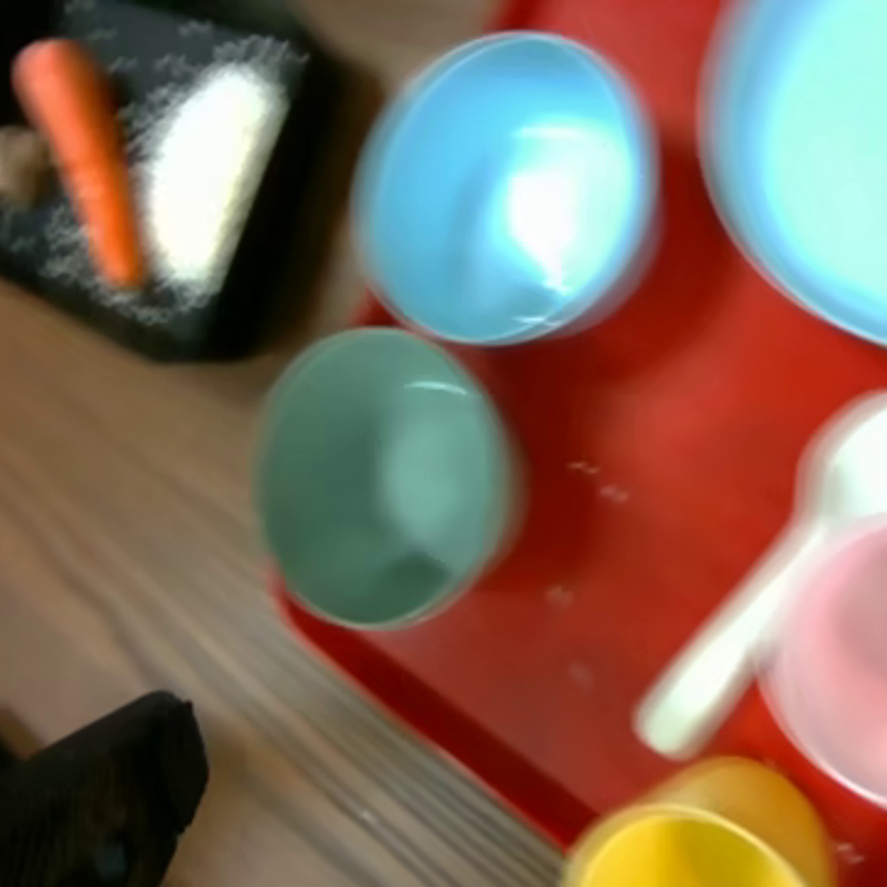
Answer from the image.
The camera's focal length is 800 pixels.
fingers-to-yellow cup near (723, 799) vertical offset, tool frame:
down 126 mm
the yellow cup near (723, 799) lateral position vs fingertips:
right 50 mm
fingertip move to the pale blue bowl near (503, 181):
left 24 mm, then up 30 mm, then forward 292 mm
jaw tips to the yellow cup near (723, 799) forward along the gripper's pointing direction:
101 mm
